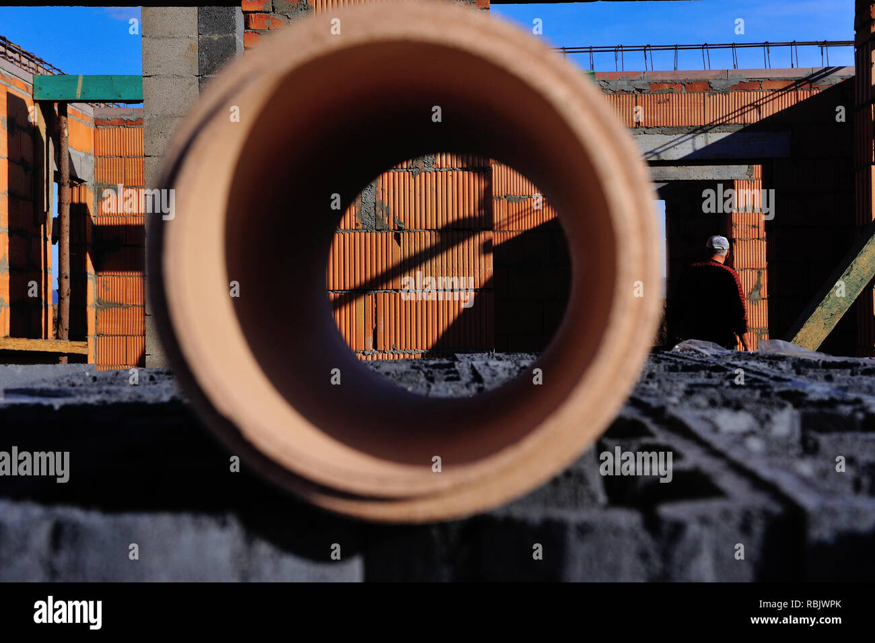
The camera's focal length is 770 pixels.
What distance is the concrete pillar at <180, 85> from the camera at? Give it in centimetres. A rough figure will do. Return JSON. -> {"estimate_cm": 432}
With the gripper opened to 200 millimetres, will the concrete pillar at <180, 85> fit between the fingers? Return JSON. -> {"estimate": false}
